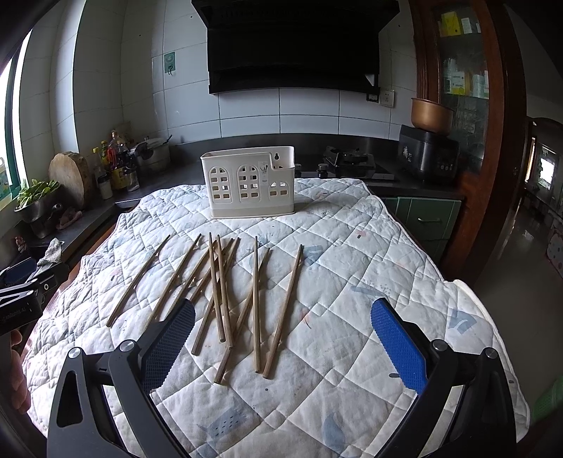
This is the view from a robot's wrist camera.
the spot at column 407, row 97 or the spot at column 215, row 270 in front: spot at column 215, row 270
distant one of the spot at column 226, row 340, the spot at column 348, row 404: spot at column 226, row 340
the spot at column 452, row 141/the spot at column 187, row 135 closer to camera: spot at column 452, row 141
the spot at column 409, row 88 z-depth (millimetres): 907
